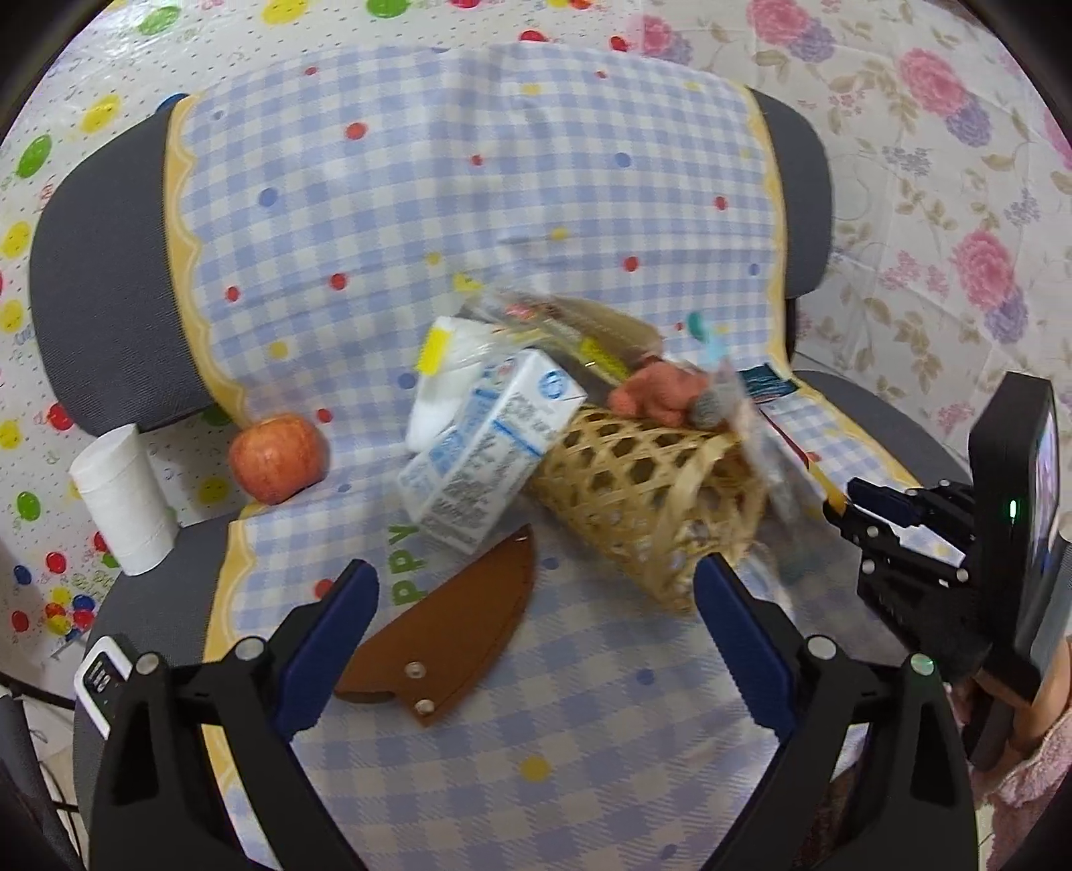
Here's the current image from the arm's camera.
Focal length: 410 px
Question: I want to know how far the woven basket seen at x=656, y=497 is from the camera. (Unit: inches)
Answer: around 6.4 in

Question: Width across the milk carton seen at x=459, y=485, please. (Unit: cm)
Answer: around 4.9 cm

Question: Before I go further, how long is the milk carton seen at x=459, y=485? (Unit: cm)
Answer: around 10.7 cm

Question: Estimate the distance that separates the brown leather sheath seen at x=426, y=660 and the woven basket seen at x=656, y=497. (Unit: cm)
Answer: around 13.0 cm

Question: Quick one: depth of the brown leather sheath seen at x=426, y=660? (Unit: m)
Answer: around 0.174 m

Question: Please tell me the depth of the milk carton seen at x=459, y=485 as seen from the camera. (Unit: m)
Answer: around 0.199 m

